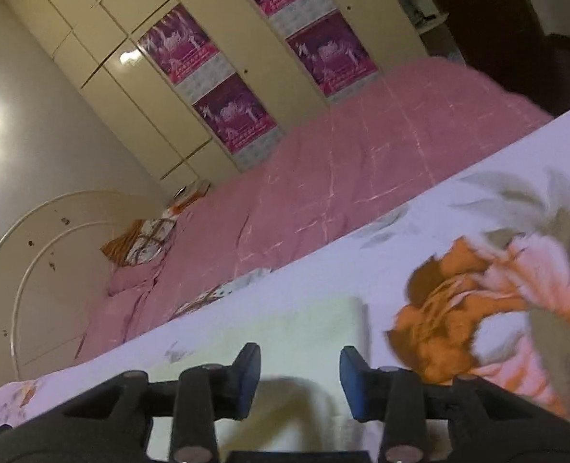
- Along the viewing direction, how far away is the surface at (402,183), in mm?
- 812 mm
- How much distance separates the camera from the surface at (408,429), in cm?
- 6.1 cm
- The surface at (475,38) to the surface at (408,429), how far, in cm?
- 306.1 cm
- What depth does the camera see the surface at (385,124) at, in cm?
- 114.3 cm
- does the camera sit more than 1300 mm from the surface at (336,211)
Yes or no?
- no
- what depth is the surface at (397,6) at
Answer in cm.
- 183.4 cm
